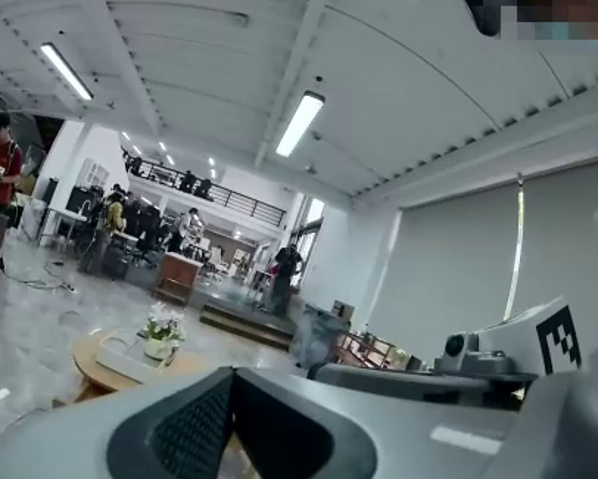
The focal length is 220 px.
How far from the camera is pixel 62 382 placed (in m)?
0.630

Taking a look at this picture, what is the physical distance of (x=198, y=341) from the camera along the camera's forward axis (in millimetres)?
2223

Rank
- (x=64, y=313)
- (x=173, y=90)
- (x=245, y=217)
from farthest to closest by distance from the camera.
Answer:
(x=245, y=217) > (x=173, y=90) > (x=64, y=313)

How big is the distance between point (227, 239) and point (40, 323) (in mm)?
4800

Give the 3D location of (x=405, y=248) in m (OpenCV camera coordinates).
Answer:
(1.464, 0.104, 3.062)

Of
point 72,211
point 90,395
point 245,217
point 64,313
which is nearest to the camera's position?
point 90,395

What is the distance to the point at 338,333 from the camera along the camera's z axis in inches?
114.30

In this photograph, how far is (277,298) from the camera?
4410 mm

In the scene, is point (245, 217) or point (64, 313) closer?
point (64, 313)

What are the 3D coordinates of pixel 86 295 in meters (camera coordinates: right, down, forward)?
(-2.406, 0.630, 1.734)

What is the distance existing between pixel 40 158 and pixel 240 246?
5497 mm

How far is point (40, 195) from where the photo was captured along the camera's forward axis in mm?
2433

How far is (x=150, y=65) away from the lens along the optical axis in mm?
1945

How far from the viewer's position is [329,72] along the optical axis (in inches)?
74.69

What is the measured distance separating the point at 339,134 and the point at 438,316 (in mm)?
2341

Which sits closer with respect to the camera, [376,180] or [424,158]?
[424,158]

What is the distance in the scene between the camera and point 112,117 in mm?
2972

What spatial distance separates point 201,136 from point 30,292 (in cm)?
356.0

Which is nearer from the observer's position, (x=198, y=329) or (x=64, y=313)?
(x=64, y=313)

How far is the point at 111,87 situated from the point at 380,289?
16.660 ft

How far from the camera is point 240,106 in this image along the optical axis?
263.5 cm

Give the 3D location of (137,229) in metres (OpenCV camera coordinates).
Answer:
(-3.011, -0.253, 3.465)

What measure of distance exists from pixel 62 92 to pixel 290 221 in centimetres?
578.9
